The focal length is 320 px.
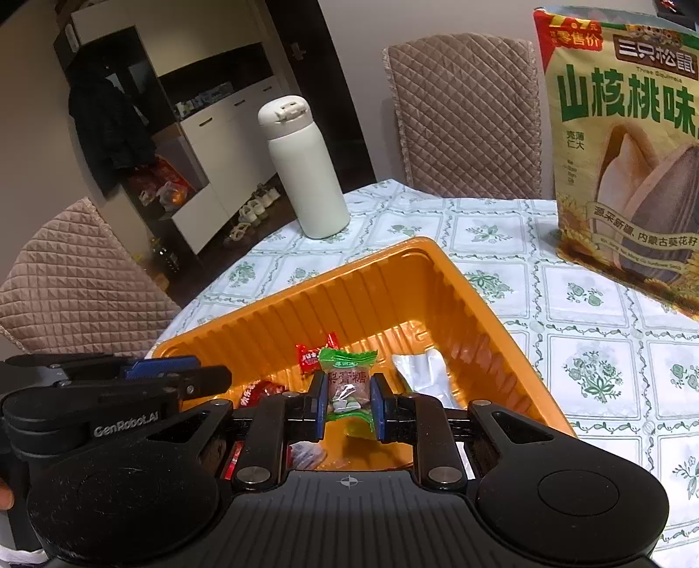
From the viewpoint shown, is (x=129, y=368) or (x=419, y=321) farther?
(x=419, y=321)

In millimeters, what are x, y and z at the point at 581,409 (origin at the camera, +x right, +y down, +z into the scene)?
(168, 78, 183)

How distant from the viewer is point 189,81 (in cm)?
167.4

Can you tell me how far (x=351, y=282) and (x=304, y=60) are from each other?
295.7 cm

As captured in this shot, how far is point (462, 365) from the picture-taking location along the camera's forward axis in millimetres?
227

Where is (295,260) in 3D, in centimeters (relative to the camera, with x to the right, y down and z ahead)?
(-6.6, -5.1, 39.8)

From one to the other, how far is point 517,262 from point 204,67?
8.202 feet

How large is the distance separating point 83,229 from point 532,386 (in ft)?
3.088

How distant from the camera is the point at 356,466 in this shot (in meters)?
0.209

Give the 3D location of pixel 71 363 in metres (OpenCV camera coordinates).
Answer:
(-0.171, 0.038, 0.144)

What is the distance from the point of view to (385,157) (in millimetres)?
1199

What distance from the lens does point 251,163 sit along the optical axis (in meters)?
2.257

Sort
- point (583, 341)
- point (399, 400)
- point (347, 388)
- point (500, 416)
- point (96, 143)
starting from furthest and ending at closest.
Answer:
point (96, 143) > point (583, 341) > point (347, 388) > point (399, 400) > point (500, 416)

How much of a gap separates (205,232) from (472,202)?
1959 mm

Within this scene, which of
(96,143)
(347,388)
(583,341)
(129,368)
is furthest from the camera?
(96,143)

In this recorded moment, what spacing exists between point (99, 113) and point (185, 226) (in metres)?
0.976

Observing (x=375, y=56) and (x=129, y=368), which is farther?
(x=375, y=56)

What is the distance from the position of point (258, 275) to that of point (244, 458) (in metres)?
0.360

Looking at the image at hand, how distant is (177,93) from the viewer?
5.333 ft

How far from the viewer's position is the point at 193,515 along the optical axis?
0.136 ft

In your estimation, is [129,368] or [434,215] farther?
[434,215]

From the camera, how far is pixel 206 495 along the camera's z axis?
4.7 centimetres

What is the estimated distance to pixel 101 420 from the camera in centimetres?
9.6
